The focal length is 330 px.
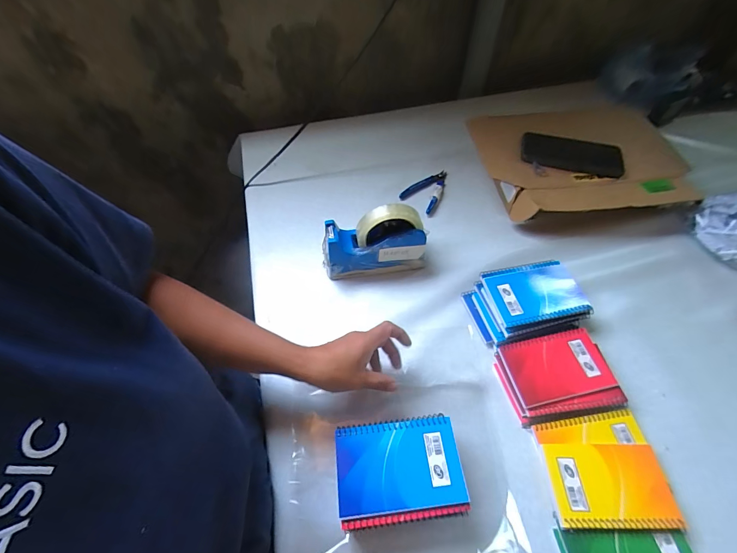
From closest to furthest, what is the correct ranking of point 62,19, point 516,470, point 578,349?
point 516,470 < point 578,349 < point 62,19

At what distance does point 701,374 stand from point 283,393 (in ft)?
1.895

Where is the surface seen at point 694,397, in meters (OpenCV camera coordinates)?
(0.439, 0.162, 0.448)

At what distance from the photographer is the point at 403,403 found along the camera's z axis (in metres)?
0.443

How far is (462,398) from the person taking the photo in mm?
440

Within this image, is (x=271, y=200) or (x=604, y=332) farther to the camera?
(x=271, y=200)

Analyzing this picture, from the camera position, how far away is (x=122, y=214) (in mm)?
316

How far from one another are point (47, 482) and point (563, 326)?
541 millimetres

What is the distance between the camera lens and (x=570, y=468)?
1.267 ft

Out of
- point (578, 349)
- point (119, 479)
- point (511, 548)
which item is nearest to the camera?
point (119, 479)

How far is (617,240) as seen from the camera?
56.8cm

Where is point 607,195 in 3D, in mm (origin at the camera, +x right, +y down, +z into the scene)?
(404, -137, 563)

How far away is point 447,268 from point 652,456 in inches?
13.47

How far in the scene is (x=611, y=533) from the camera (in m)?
0.354

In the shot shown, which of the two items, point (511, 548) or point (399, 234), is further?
point (399, 234)

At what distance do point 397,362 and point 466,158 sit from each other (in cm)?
46.2

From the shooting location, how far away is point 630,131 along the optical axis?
2.229ft

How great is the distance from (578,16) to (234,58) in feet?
2.853

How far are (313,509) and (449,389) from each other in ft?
0.710

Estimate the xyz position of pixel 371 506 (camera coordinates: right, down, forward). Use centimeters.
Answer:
(0.3, 23.0, 33.3)

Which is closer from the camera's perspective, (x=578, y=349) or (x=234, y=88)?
(x=578, y=349)

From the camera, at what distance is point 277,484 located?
0.389 m

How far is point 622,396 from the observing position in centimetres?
43.1
